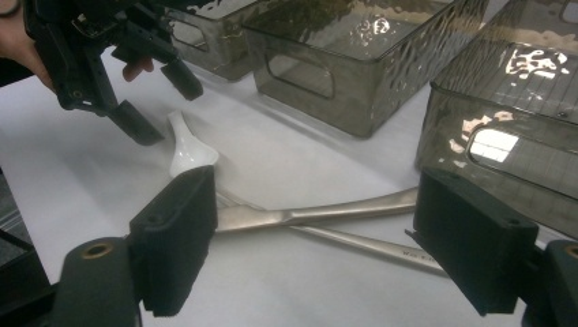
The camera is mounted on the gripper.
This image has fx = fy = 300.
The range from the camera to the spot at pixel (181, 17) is 34.7 cm.
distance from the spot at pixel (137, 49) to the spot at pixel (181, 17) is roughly 11.4 cm
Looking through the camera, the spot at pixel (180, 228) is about 7.0 cm away.
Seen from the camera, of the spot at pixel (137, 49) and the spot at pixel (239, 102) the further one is the spot at pixel (239, 102).
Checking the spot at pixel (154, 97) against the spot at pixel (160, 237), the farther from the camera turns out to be the spot at pixel (154, 97).
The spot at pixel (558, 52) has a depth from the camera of 32.7 cm.
